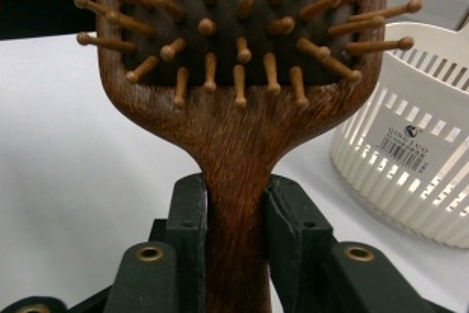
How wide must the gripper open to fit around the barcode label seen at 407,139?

0.027 m

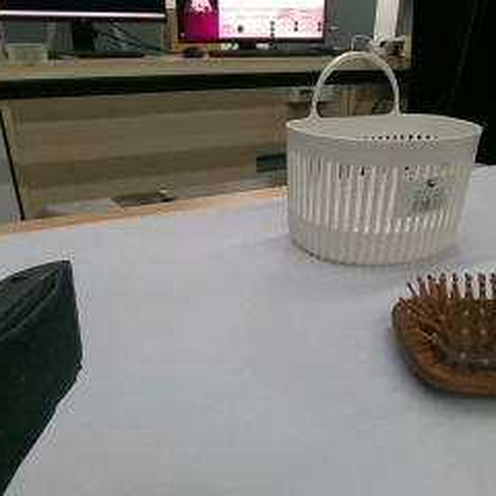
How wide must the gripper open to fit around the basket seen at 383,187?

0.143 m

